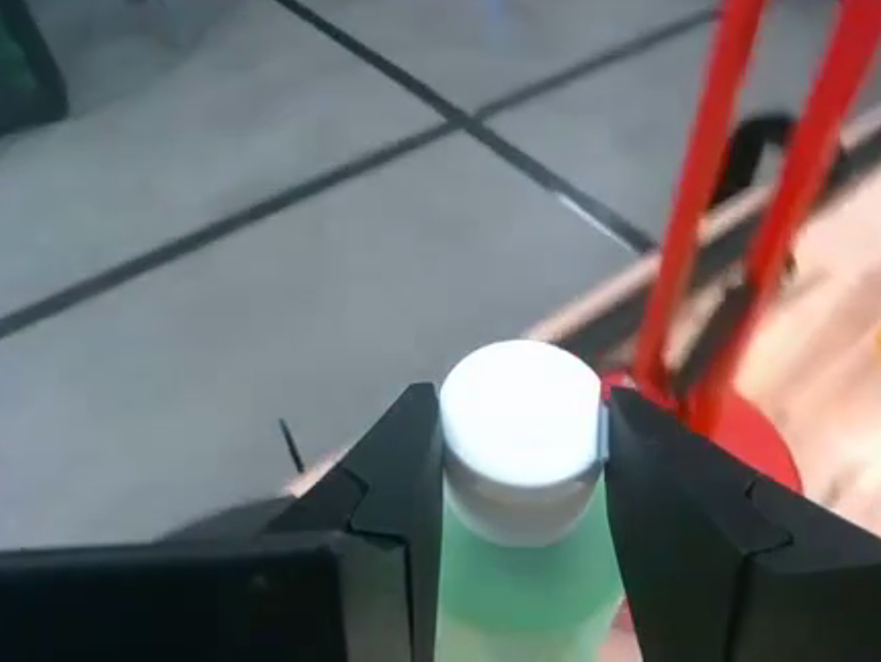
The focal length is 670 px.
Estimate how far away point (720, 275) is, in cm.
47.2
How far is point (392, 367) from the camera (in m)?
1.510
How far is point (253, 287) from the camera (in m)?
1.703
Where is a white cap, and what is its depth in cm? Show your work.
Pixel: (523, 392)
Opposite edges: (520, 341), (520, 546)
Apparent span = 546 - 341 = 205 px
Physical span ≈ 3.2 cm
Depth = focal length · physical span / apparent span = 670 · 3.2 / 205 = 10.5 cm
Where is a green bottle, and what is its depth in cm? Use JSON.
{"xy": [531, 591], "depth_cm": 11.0}
